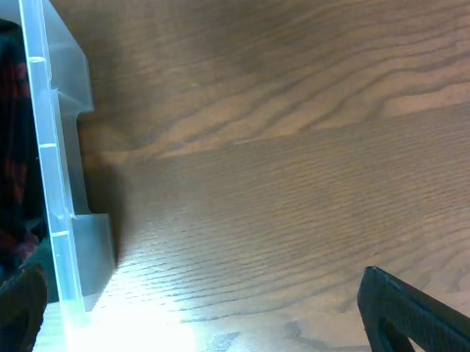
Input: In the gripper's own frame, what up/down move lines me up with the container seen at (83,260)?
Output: down 0.062 m
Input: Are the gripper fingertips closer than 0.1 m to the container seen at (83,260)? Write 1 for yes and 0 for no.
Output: 0
